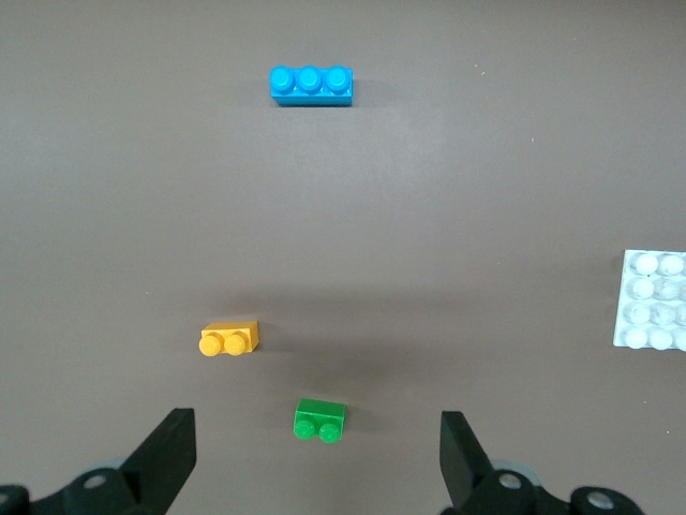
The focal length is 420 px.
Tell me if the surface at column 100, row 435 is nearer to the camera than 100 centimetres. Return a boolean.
True
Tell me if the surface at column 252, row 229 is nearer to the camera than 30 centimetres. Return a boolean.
False
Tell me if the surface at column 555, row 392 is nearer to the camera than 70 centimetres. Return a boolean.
True
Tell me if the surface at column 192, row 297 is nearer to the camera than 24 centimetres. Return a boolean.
False
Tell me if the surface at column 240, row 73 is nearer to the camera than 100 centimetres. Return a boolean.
True
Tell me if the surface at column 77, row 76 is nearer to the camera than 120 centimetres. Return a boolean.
True
